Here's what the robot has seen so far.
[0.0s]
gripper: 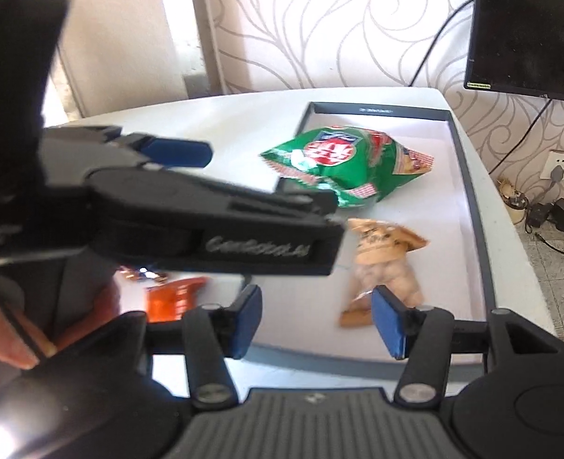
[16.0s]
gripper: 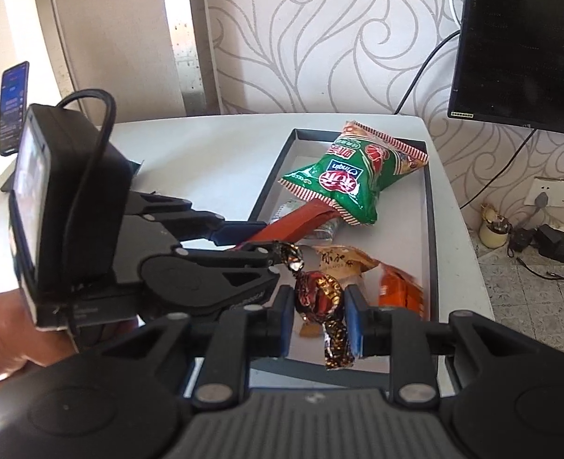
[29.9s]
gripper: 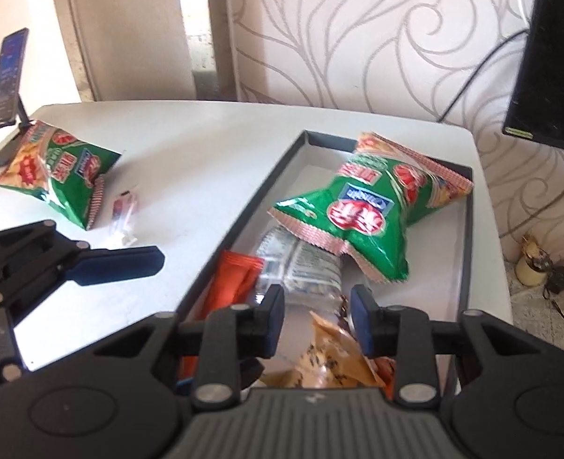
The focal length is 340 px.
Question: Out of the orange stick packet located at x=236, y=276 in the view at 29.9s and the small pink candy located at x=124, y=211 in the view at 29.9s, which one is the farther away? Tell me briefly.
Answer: I'd go with the small pink candy.

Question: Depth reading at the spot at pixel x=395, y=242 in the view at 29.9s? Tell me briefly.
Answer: Approximately 21.8 centimetres.

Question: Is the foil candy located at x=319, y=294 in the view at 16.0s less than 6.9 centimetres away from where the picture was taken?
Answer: no

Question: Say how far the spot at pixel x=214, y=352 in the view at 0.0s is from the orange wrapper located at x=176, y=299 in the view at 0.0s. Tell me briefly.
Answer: My estimate is 19.5 centimetres.

